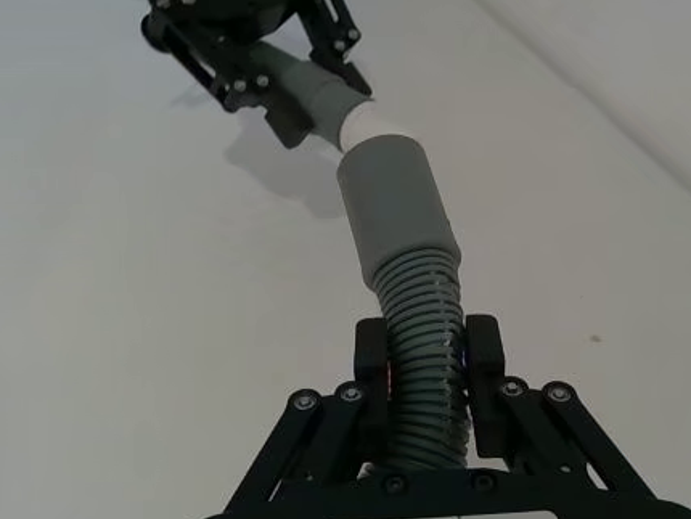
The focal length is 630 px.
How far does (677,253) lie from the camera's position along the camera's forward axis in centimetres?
36.2

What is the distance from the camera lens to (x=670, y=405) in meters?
0.292

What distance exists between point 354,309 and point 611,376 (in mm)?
133

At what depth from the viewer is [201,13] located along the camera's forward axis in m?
0.248

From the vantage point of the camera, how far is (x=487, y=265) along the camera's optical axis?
350 mm

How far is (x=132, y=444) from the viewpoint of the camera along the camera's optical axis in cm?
27.0

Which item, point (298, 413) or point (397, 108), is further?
point (397, 108)

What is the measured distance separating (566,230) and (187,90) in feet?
0.873

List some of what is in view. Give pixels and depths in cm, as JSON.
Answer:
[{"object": "collar", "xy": [396, 211], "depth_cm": 17.5}]

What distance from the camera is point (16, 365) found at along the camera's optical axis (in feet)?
0.967

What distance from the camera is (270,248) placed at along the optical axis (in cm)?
35.1

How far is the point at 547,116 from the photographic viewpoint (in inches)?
17.70

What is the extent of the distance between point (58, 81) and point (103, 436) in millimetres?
273

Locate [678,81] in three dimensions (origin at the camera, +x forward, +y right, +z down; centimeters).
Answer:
(40.1, 22.2, -11.9)

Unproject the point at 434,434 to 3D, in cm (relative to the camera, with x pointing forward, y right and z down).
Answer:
(14.9, 2.2, 4.2)

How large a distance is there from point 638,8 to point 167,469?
406 mm

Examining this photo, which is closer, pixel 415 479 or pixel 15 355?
pixel 415 479

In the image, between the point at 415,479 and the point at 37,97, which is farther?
the point at 37,97
